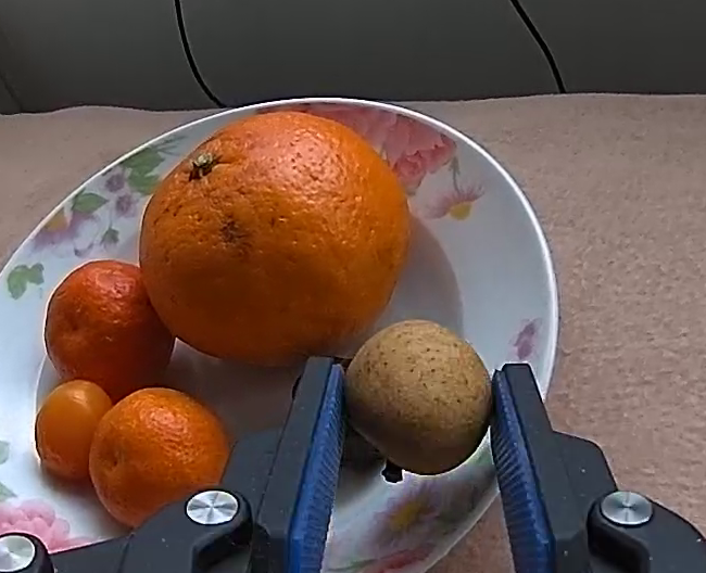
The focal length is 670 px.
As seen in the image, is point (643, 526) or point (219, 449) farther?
point (219, 449)

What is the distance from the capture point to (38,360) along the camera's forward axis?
199 millimetres

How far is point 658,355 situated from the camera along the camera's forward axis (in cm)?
16.5

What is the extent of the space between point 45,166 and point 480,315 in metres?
0.240

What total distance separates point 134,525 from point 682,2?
0.353m

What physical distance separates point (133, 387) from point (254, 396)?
0.115 feet

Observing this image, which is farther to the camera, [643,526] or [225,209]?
[225,209]

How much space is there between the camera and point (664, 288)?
177 millimetres

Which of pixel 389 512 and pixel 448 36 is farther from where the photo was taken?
pixel 448 36

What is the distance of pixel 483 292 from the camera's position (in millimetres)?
167

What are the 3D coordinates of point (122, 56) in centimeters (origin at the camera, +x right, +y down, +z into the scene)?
(-18.3, -17.4, 47.8)

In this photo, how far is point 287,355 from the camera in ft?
0.543

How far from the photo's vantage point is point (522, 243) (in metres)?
0.162

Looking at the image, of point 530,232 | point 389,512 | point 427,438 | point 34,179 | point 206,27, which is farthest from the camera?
point 206,27

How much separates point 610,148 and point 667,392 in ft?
0.316

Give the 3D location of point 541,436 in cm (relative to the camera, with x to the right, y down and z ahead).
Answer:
(2.8, 2.3, 9.7)

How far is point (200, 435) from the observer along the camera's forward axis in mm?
151

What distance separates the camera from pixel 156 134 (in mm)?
297

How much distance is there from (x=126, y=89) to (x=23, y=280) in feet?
1.125

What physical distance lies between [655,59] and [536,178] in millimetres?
193

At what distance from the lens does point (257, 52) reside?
428 mm

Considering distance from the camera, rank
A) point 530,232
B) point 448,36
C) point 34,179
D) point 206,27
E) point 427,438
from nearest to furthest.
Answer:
1. point 427,438
2. point 530,232
3. point 34,179
4. point 448,36
5. point 206,27

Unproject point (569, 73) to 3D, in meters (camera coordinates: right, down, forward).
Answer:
(0.128, -0.126, 0.368)
